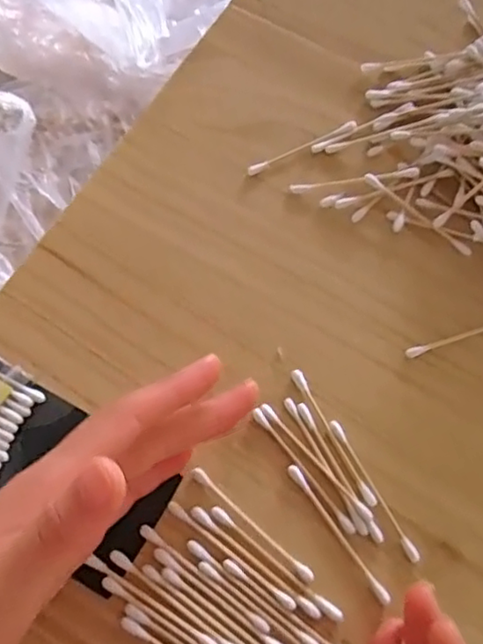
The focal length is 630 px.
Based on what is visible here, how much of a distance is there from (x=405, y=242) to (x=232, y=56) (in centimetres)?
15.7

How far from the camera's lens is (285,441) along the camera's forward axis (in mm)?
302

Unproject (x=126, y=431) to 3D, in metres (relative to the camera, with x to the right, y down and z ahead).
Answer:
(-0.043, 0.040, 0.238)

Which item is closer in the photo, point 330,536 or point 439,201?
point 330,536

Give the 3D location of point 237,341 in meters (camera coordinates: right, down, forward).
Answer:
(-0.002, 0.010, 0.322)

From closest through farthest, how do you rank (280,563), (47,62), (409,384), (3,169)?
1. (280,563)
2. (409,384)
3. (3,169)
4. (47,62)

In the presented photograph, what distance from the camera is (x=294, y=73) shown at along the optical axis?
377 millimetres

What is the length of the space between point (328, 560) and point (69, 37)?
77.9 centimetres

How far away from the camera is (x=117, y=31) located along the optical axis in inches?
30.04

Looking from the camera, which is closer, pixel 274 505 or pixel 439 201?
pixel 274 505

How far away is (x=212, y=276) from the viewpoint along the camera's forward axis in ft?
1.094

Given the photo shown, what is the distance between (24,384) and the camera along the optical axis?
30.9 cm

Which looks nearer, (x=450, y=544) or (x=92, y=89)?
(x=450, y=544)

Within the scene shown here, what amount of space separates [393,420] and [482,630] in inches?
3.88

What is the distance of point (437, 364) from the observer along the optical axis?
12.51 inches

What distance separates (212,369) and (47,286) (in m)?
0.119

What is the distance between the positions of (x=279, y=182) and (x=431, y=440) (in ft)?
0.528

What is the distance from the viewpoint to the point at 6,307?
0.326 meters

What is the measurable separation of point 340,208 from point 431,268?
60mm

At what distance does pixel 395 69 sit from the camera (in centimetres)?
37.4

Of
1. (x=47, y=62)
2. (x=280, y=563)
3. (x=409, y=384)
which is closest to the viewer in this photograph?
(x=280, y=563)

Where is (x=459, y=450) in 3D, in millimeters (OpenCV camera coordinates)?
(107, 62, 306)

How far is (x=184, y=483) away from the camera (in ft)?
0.970
